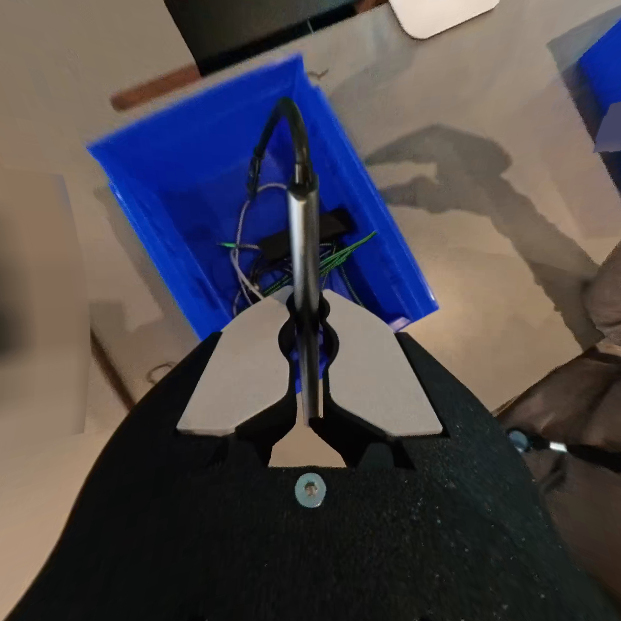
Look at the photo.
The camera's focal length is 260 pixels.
camera to the surface at [423, 111] distance pls
Give it in centimetres. A rough figure will do. Spell it out.
Answer:
thirty-seven centimetres
i need the depth for the surface at [324, 465]
Give it in centimetres. A rough figure will do. Spell it out.
Answer:
thirty-five centimetres
What is the depth value of the surface at [594, 506] in centimetres? A rough figure will do. Spell it out.
Answer:
twenty-nine centimetres
